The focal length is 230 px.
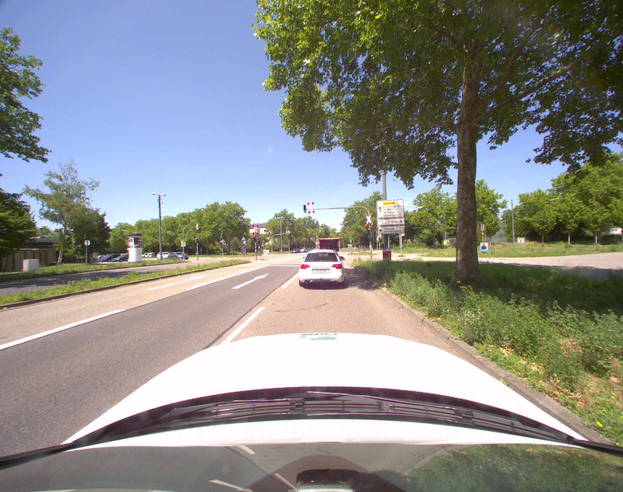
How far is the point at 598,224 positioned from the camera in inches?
1406

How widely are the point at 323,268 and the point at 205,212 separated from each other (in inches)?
2750

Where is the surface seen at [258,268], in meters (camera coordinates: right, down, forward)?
(-4.22, 1.75, 16.99)

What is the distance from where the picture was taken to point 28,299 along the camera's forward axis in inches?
274

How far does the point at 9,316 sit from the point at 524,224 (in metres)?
68.6

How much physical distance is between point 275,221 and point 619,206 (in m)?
68.0

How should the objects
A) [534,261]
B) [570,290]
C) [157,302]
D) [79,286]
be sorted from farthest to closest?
1. [534,261]
2. [79,286]
3. [157,302]
4. [570,290]

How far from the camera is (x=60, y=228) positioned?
1326 inches

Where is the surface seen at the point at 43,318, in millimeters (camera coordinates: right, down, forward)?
(-6248, 1672, 5351)

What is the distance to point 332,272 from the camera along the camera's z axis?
8139mm

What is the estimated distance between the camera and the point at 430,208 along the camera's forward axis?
170 ft

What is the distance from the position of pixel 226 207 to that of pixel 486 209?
6351 centimetres

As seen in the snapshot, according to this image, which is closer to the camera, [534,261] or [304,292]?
[304,292]

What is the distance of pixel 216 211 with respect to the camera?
69808 millimetres

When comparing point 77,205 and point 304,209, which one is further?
point 77,205

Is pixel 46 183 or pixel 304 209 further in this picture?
pixel 46 183

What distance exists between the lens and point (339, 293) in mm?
7597

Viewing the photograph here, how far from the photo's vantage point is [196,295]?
25.6 ft

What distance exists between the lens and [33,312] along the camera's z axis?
234 inches

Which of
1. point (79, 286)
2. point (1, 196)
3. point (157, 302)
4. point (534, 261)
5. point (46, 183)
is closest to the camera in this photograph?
point (157, 302)

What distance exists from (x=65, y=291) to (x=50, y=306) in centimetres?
186

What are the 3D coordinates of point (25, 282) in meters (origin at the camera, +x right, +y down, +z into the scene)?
(-14.98, 1.95, 12.03)

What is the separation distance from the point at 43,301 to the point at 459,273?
13.0 metres
